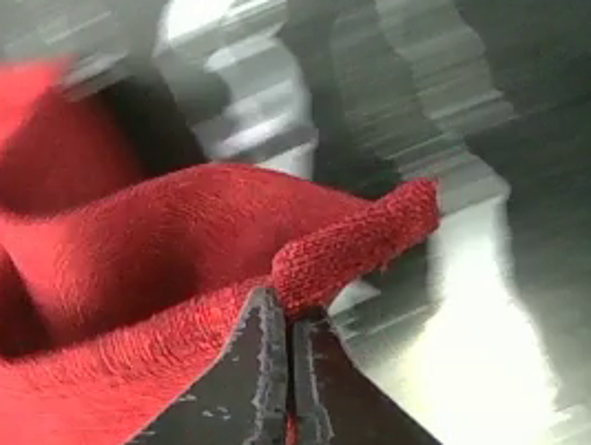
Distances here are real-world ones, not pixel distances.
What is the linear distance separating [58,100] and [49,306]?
0.174 feet

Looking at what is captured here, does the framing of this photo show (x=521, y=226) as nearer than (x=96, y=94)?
Yes

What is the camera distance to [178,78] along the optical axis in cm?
20.0

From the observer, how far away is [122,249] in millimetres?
176

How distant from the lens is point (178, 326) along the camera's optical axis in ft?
0.52

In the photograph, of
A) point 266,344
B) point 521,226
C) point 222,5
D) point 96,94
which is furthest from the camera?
point 96,94

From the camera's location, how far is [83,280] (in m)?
0.18

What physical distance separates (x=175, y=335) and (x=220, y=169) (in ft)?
0.11

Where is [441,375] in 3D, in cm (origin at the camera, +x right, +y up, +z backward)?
(3.1, -3.2, -18.5)

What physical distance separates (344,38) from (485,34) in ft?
0.10

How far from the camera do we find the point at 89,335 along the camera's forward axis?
18.4 centimetres

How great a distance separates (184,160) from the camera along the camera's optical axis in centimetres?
20.3

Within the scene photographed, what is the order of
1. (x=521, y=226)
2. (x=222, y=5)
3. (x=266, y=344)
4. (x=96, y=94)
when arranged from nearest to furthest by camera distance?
(x=266, y=344), (x=521, y=226), (x=222, y=5), (x=96, y=94)

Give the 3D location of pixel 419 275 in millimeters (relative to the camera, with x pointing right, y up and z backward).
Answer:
(26, -11, -182)

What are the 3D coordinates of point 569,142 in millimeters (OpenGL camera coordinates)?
(52, 15, -163)

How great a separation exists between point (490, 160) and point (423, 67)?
0.02 meters

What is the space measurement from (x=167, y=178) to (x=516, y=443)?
3.56 inches

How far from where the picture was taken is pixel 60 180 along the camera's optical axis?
198 millimetres

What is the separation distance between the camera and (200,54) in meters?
0.20

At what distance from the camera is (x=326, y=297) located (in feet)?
0.46

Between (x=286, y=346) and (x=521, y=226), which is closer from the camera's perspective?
(x=286, y=346)
